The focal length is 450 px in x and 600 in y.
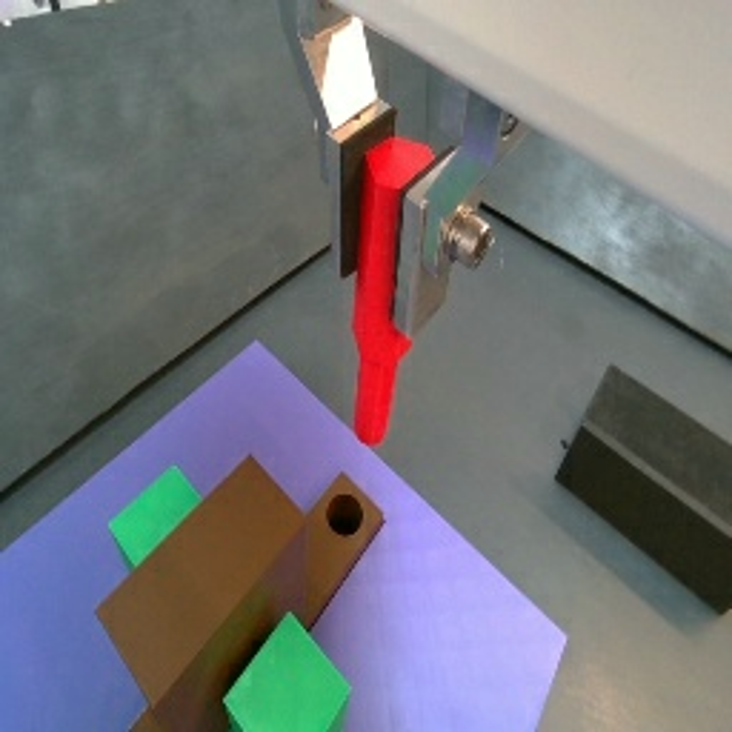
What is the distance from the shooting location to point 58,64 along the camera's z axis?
32.0cm

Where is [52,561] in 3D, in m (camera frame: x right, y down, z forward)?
(-0.149, 0.071, 0.216)

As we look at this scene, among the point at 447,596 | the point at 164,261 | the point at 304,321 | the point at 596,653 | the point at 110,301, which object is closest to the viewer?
the point at 447,596

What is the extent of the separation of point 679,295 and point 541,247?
0.142 metres

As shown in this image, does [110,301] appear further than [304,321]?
No

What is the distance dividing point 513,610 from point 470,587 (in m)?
0.022

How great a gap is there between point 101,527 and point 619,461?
0.315 metres

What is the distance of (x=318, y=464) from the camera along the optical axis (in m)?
0.262

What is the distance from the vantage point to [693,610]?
0.293 m

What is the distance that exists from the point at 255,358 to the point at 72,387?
0.134 meters

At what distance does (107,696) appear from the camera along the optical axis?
0.188m

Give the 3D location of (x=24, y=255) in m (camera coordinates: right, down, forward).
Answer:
(-0.226, -0.058, 0.300)

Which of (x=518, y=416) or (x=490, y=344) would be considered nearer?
(x=518, y=416)

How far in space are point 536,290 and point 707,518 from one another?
0.241 meters

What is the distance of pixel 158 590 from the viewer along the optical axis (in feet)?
0.446

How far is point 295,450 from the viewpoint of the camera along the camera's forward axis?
26.6 cm

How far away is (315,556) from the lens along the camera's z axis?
22.2 cm

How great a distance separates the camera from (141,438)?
259 mm

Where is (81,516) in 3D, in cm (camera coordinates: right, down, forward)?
(-14.3, 5.7, 23.1)

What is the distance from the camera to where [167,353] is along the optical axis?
35.7cm

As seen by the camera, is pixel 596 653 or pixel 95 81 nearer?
pixel 596 653

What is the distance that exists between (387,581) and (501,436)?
0.559ft

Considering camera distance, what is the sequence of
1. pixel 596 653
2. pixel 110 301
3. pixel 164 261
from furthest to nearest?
pixel 164 261
pixel 110 301
pixel 596 653
